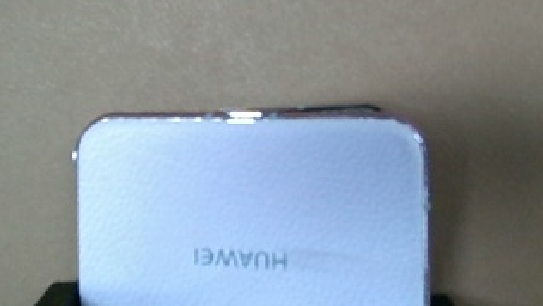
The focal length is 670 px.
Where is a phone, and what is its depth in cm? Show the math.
Position in the image: (255, 239)
Endpoints: (82, 295), (427, 292)
Apparent size = √((427 − 82)² + (295 − 292)²) = 345 px
Physical size ≈ 7.2 cm
Distance = focal length × physical size ÷ apparent size = 670 × 7.2 ÷ 345 = 14.0 cm
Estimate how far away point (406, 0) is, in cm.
15.1
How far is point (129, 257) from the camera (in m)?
0.139
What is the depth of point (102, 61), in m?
0.160
